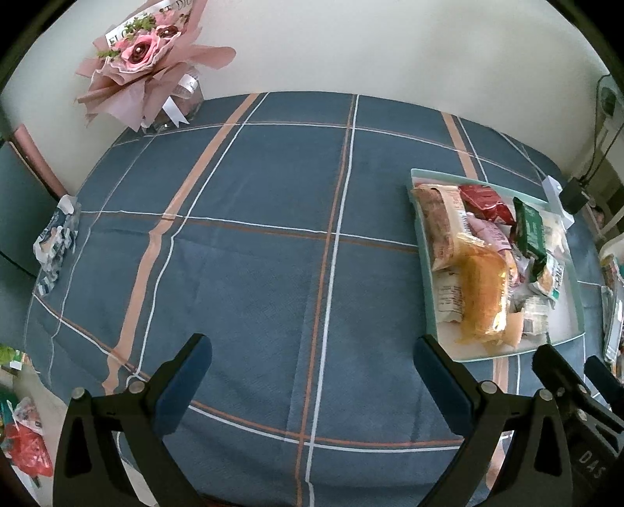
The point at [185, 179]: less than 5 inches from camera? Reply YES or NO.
NO
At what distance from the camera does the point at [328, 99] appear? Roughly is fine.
approximately 16 inches
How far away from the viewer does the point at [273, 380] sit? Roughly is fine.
approximately 8 inches
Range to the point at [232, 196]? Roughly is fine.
approximately 11 inches
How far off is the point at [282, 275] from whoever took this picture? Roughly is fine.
approximately 9 inches
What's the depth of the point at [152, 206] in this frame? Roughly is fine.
approximately 11 inches
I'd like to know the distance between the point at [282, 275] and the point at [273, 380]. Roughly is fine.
approximately 4 inches
